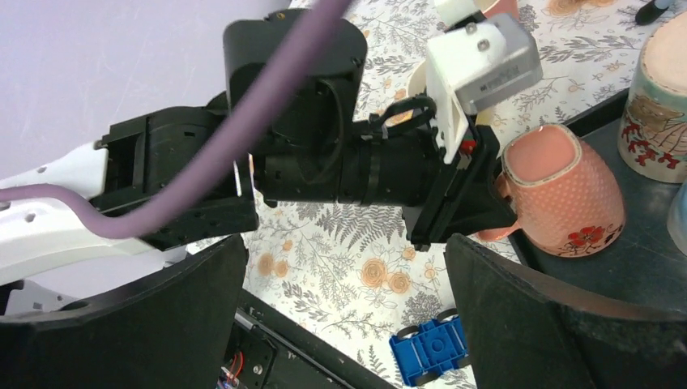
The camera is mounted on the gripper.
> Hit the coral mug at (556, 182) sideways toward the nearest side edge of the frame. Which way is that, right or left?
Right.
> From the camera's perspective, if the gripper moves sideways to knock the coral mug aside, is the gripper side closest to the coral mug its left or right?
Right.
